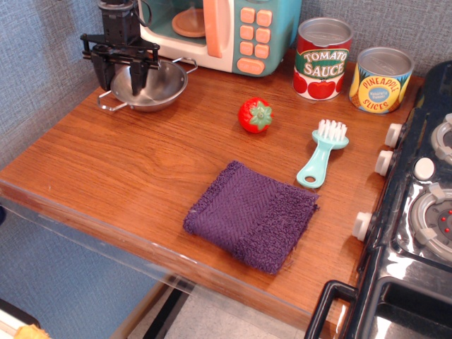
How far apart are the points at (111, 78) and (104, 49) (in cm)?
4.2
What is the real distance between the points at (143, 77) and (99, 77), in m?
0.056
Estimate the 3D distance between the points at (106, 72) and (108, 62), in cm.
1.3
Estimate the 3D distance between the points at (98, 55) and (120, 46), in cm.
3.3
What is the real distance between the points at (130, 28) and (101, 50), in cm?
4.9
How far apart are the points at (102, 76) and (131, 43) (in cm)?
6.1
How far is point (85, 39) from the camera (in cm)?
53.0
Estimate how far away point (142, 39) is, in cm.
53.1
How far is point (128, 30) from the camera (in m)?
0.516
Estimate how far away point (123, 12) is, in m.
0.493
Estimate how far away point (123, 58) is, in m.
0.535
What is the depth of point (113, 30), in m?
0.508
